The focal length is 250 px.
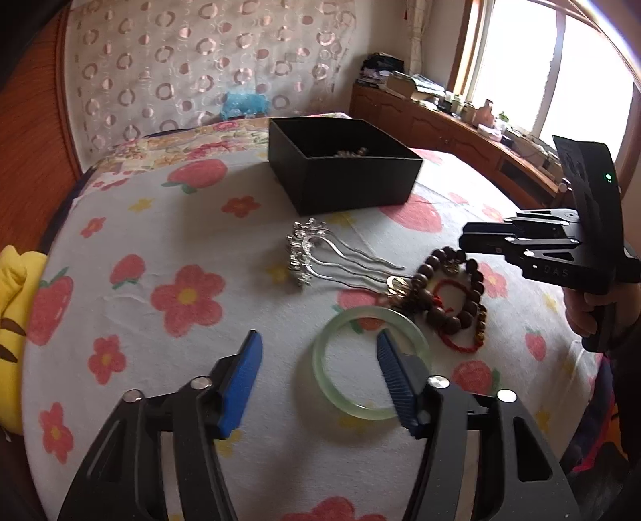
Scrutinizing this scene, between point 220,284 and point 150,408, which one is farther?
point 220,284

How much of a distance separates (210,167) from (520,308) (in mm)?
375

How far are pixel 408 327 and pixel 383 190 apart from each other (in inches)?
5.36

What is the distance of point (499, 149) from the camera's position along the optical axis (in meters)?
0.922

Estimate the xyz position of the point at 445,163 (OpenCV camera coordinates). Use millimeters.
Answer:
(232, -201, 381)

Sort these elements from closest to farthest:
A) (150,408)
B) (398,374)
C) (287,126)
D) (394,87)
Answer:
(150,408)
(398,374)
(287,126)
(394,87)

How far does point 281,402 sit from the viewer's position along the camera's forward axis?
11.6 cm

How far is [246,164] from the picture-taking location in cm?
27.2

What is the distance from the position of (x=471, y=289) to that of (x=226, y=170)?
28.4cm

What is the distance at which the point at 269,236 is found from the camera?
0.194m

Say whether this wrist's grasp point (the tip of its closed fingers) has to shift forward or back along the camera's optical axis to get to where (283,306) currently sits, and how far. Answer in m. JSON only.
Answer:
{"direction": "forward", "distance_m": 0.024}

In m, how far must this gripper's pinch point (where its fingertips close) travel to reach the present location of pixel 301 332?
0.017

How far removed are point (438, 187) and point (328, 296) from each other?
0.249 metres

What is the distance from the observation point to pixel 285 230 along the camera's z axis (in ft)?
0.656

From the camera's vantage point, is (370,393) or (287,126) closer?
(370,393)

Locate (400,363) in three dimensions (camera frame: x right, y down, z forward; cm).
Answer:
(3.0, 3.4, 8.6)

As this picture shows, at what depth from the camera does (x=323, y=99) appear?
176.5 centimetres

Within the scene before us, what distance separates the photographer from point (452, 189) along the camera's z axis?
30.8 centimetres

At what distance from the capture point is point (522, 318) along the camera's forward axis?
17.1cm

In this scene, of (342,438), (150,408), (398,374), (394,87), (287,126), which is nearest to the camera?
(150,408)

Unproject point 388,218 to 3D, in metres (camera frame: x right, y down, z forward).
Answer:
(0.067, -0.053, 0.232)

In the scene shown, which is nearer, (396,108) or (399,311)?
(399,311)

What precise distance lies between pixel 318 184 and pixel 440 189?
20.3 centimetres

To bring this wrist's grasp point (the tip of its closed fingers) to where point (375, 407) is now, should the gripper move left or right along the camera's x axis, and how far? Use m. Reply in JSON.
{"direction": "right", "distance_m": 0.031}

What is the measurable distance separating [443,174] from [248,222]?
316 millimetres

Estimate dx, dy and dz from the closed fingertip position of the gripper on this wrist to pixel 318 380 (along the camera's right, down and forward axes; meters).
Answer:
(-0.001, 0.024, -0.005)

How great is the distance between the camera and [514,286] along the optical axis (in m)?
0.196
